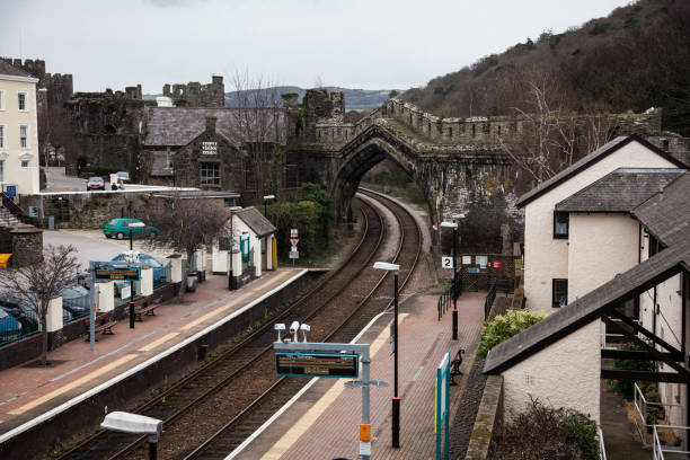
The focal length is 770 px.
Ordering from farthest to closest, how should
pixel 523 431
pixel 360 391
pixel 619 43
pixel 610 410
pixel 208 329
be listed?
pixel 619 43, pixel 208 329, pixel 360 391, pixel 610 410, pixel 523 431

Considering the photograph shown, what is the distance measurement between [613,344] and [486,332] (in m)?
3.54

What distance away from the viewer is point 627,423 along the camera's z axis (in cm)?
1439

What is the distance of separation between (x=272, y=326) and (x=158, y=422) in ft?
60.9

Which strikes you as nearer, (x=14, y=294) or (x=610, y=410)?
(x=610, y=410)

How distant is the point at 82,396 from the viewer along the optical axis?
16.8 m

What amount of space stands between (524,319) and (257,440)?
6532mm

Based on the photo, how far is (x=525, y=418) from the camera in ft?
38.6

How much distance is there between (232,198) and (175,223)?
10726 millimetres

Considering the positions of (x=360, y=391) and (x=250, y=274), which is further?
(x=250, y=274)

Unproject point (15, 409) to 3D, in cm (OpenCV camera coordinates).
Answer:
(-693, 378, 1609)

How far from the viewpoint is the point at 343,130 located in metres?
48.2

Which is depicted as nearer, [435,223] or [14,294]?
[14,294]

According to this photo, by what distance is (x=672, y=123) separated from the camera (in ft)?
152

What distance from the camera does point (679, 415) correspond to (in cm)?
1309

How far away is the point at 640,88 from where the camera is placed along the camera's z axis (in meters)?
49.0

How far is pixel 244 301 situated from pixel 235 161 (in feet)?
61.4

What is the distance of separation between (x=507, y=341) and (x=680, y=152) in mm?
21382

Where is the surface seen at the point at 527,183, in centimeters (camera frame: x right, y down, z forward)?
(865, -222, 3638)

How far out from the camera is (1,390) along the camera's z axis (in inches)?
682

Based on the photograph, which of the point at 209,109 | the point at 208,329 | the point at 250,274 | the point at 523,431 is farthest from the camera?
the point at 209,109

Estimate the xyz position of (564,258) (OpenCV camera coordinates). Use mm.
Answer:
(7365, 966, 25703)

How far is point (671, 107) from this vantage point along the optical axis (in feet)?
154
